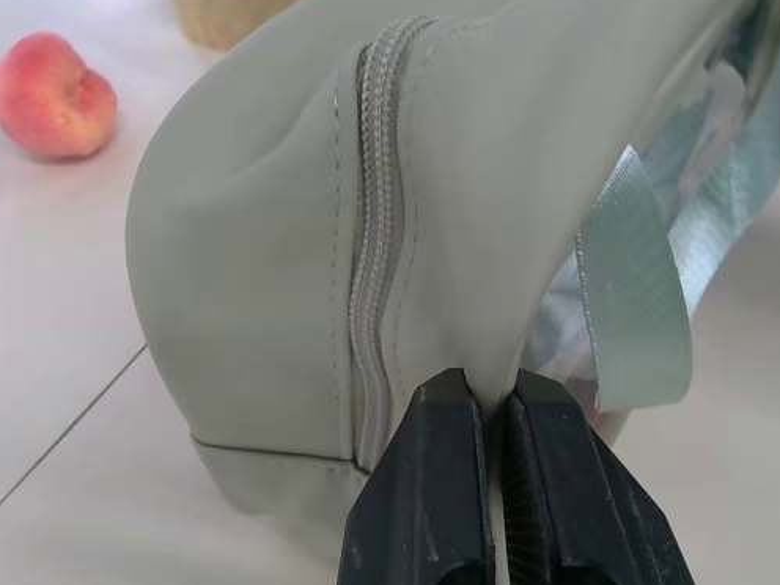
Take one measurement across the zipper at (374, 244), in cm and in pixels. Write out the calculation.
Actual span: about 7.0 cm
Edges: (357, 412), (397, 21)
Span in pixels = sqrt((397 - 357)^2 + (412 - 21)^2) = 393 px
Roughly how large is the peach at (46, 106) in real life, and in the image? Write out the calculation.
Actual span: about 5.2 cm
Edges: (14, 139), (85, 68)
Span in pixels = sqrt((85 - 14)^2 + (139 - 68)^2) = 100 px
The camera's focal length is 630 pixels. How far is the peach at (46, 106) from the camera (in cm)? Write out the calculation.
Depth = focal length * actual span / span in pixels = 630 * 5.2 / 100 = 32.8 cm
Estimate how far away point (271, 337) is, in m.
0.122
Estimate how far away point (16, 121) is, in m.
0.310
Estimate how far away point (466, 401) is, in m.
0.080
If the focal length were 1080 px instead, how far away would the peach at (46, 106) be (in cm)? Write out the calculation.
Depth = focal length * actual span / span in pixels = 1080 * 5.2 / 100 = 56.2 cm
